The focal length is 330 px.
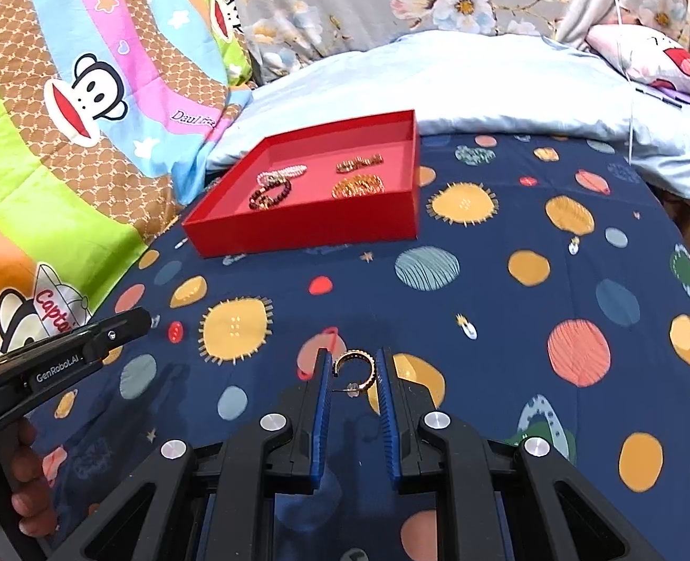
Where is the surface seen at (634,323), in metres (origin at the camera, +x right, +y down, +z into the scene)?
(0.203, 0.030, 0.160)

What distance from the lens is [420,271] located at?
9.77 inches

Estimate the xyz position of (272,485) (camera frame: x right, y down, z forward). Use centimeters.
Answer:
(-1.7, 4.8, 6.4)

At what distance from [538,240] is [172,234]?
1.513 feet

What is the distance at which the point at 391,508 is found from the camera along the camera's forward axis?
0.450ft

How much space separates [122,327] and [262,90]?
946 mm

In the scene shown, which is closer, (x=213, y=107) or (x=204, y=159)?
(x=204, y=159)

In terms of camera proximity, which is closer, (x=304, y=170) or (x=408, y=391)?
(x=408, y=391)

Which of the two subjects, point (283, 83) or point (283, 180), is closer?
point (283, 180)

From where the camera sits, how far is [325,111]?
535 mm

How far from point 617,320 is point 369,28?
121.6cm

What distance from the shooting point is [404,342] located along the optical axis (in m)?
0.21

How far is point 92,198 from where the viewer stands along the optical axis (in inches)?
15.36

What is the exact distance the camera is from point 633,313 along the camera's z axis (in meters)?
0.17

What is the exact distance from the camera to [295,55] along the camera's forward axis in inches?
41.62

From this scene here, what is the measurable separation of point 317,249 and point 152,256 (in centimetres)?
26.0

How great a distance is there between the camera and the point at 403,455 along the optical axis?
6.8cm
